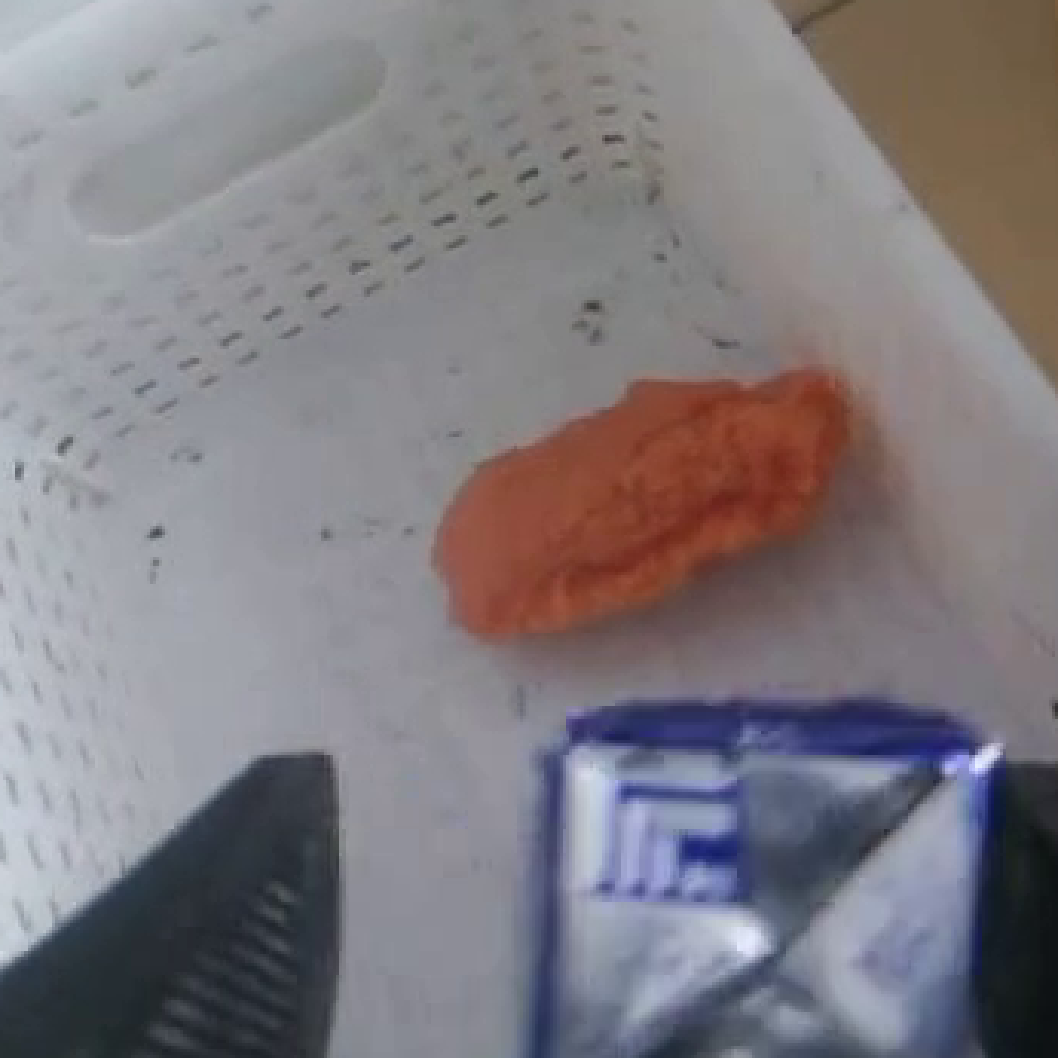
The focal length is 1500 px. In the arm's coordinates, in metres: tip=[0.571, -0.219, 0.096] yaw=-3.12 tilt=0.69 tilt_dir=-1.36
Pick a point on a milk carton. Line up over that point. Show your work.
Milk carton: at (772, 980)
Going straight down, the gripper lands at: (712, 880)
Gap right in the image ≈ 0.006 m
Gap up in the image ≈ -0.008 m
Image right, in the arm's axes = (cos(yaw), sin(yaw)) = (cos(-3.12), sin(-3.12)) = (-1.000, -0.022)
Image up, in the arm's axes = (-sin(yaw), cos(yaw)) = (0.022, -1.000)
Move = gap right × image right + gap up × image up = 0.006 × (-1.000, -0.022) + (-0.008) × (0.022, -1.000) = (-0.006, 0.008) m
Goal = tip + move = (0.571, -0.219) + (-0.006, 0.008) = (0.565, -0.211) m
Length of the move = √((-0.006)² + 0.008²) = 0.010 m
Lined up to begin with (within 0.02 m)? 0.010 < 0.02, so yes
